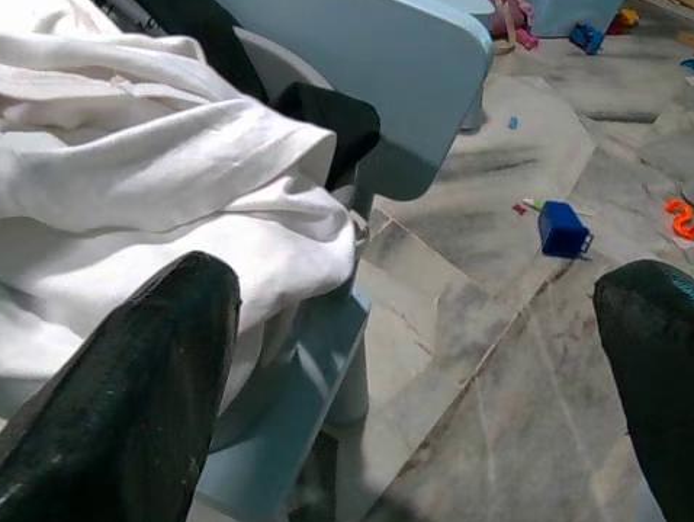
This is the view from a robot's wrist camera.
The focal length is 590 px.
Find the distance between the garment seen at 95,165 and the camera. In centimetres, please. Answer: 29.3 cm
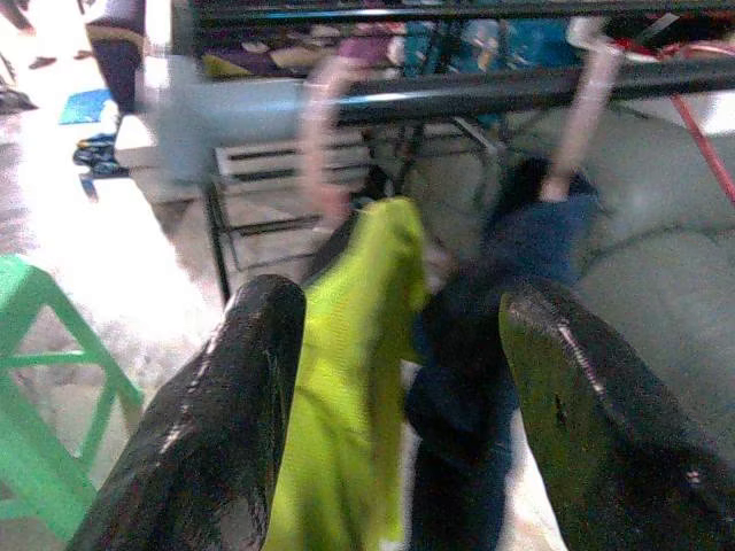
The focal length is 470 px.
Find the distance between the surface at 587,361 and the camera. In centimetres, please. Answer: 6.7 cm
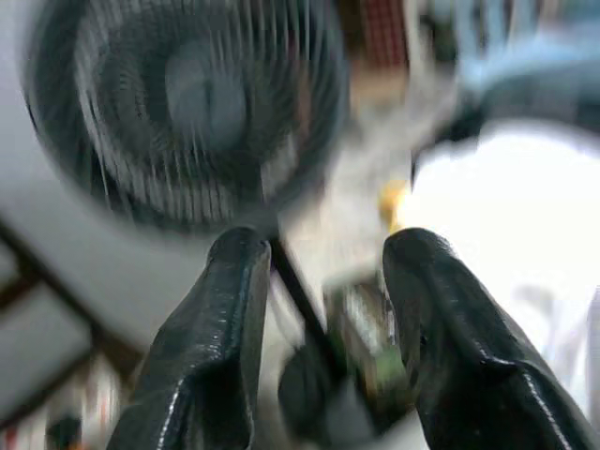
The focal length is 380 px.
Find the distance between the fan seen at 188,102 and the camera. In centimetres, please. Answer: 32.7 cm
